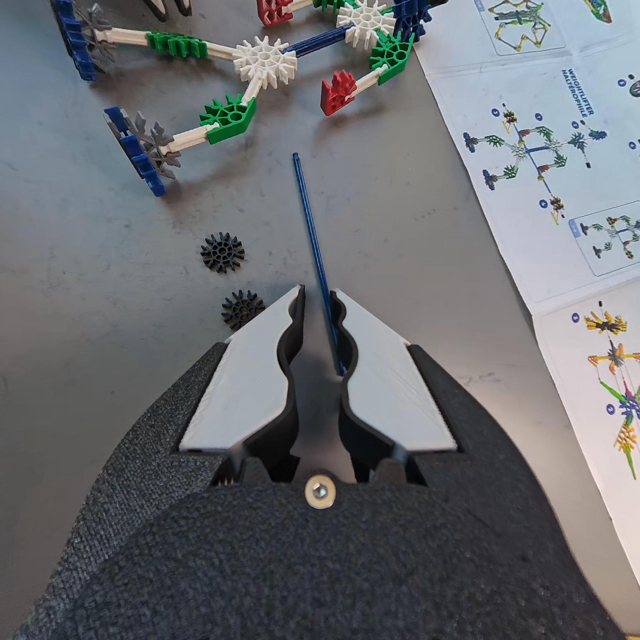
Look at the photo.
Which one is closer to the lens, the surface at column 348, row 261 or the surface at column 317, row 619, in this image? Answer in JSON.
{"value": "surface at column 317, row 619"}
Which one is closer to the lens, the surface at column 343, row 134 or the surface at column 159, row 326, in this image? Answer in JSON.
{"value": "surface at column 159, row 326"}
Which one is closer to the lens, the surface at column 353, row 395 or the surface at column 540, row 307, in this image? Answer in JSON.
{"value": "surface at column 353, row 395"}
